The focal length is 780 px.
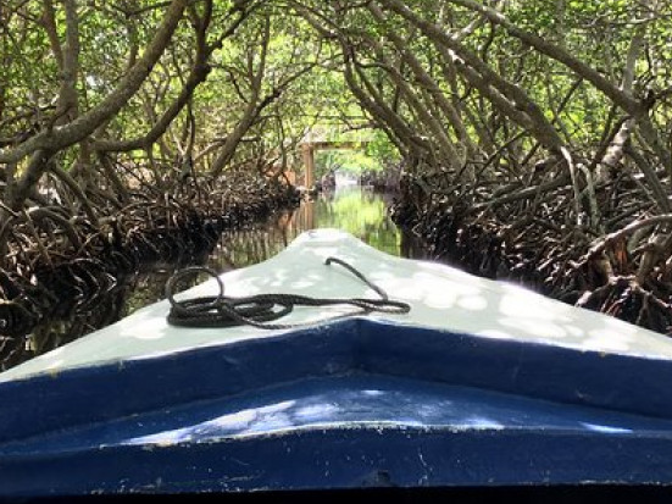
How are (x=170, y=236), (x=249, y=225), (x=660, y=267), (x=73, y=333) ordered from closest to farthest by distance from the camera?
(x=660, y=267)
(x=73, y=333)
(x=170, y=236)
(x=249, y=225)

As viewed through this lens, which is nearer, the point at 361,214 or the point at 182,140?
the point at 182,140

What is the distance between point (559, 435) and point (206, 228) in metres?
14.4

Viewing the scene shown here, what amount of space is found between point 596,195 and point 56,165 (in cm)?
603

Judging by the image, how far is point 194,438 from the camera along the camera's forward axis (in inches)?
59.4

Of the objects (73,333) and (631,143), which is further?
(631,143)

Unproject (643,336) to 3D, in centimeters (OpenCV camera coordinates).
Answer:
(95, 26, 256)

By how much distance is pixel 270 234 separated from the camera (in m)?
18.3

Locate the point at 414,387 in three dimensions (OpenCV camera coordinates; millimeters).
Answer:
(182, 323, 1887)

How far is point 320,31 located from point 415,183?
18.0ft

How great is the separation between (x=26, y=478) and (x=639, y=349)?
1.57m

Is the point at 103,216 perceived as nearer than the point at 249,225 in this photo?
Yes

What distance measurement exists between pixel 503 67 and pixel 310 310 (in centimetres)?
1211

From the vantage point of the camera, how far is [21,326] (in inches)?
270

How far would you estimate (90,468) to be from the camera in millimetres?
1482

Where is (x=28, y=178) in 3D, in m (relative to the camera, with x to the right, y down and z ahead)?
(-2.99, -0.71, 7.27)

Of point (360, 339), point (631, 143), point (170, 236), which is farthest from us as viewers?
point (170, 236)

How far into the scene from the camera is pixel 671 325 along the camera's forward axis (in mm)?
5656

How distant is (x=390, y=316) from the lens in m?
2.24

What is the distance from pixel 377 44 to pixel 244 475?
1204 cm

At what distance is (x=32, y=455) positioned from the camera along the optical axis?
1463 millimetres

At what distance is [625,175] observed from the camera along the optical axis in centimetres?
810

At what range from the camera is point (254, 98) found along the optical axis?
1536 centimetres
